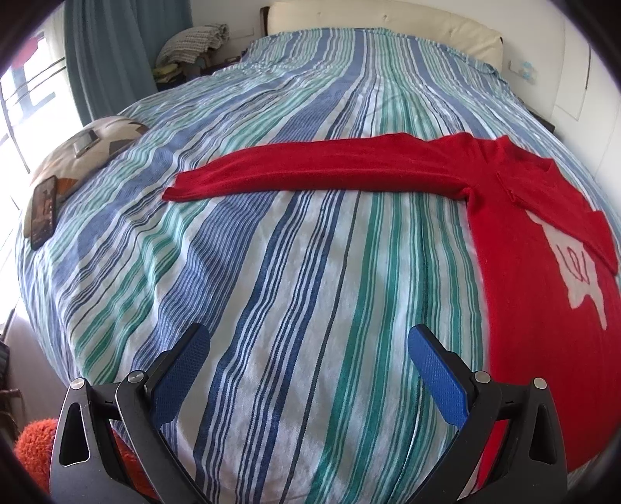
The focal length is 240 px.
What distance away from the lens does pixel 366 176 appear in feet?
0.698

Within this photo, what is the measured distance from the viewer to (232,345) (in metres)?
0.136

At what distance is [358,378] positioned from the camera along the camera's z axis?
0.122 m

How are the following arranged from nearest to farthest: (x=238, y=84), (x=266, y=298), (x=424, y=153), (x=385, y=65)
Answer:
(x=266, y=298) → (x=424, y=153) → (x=238, y=84) → (x=385, y=65)

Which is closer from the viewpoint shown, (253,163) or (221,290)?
(221,290)

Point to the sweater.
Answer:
(520, 248)

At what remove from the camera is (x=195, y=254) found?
0.590ft

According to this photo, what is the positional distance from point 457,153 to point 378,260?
213mm

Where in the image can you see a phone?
[44,211]

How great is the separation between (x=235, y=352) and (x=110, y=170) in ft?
1.394

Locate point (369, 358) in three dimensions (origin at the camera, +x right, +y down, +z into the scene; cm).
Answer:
(3.7, 6.0, 12.9)

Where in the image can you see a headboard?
(388,19)

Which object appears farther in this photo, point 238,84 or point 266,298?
point 238,84

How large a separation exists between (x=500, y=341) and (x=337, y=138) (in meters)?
0.290

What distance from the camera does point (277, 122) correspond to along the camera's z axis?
333 millimetres

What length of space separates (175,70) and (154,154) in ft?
5.909

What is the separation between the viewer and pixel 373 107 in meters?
0.374

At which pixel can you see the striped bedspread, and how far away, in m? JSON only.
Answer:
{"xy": [294, 271], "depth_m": 0.168}

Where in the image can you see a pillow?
(89, 151)

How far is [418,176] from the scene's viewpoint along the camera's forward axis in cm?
21.0

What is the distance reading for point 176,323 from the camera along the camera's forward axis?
14.4 cm

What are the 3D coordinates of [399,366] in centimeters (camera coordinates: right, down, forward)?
(5.6, 6.5, 12.5)
